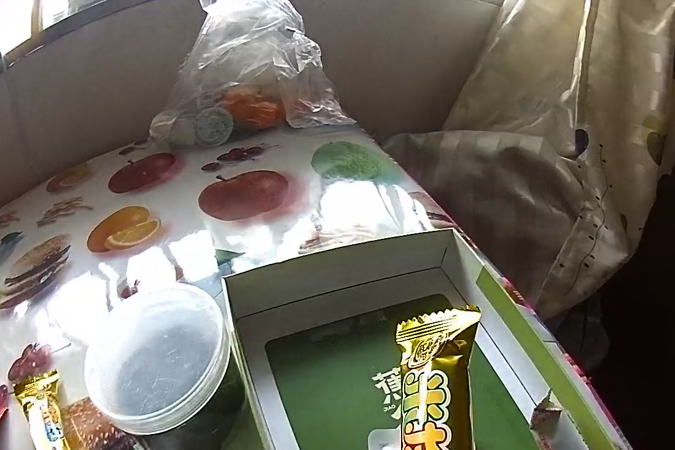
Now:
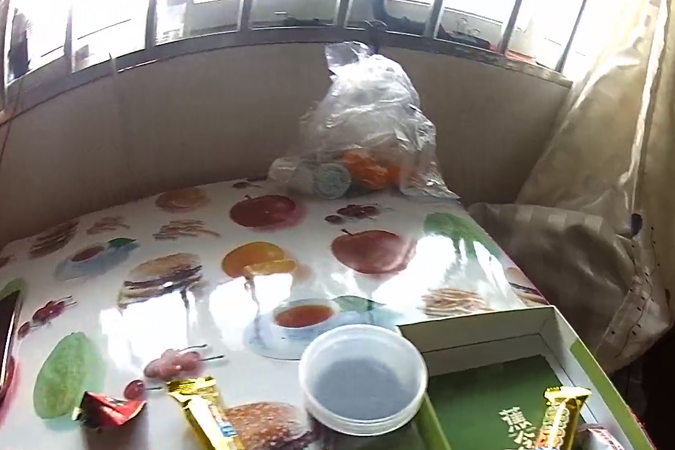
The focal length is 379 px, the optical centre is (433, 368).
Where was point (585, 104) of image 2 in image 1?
[517, 19]
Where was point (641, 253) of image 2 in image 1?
[589, 174]
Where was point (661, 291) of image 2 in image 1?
[616, 216]
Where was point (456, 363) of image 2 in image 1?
[321, 315]
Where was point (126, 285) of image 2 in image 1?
[6, 282]
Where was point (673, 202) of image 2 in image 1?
[624, 117]
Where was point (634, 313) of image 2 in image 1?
[585, 242]
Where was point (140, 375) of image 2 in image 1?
[6, 379]
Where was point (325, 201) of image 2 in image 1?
[207, 150]
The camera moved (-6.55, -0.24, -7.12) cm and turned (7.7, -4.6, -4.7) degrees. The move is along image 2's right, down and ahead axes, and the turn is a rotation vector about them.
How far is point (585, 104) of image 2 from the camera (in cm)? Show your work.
Same point in image 1: (517, 19)
Lens distortion: too large to triangulate
Depth by eye ~ 52.2 cm
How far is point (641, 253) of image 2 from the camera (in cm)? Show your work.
Same point in image 1: (589, 174)
Lens distortion: too large to triangulate
Depth by eye ~ 53.3 cm
